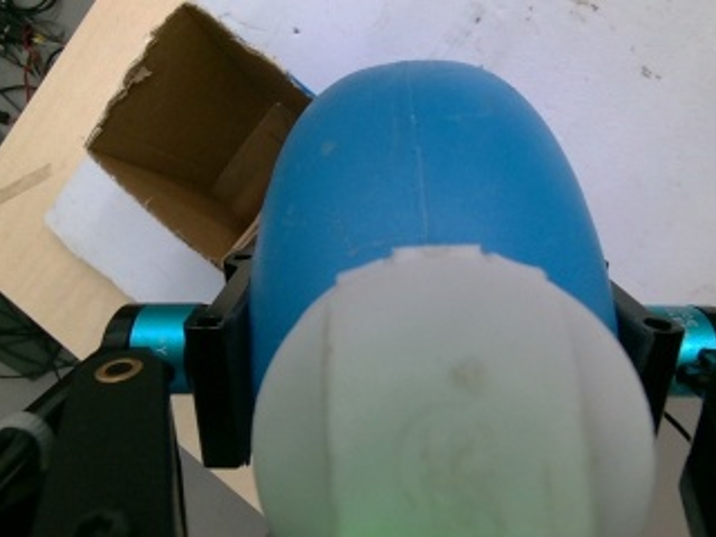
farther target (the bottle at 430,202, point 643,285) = point 643,285
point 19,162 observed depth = 46.5 centimeters
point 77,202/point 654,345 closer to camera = point 654,345
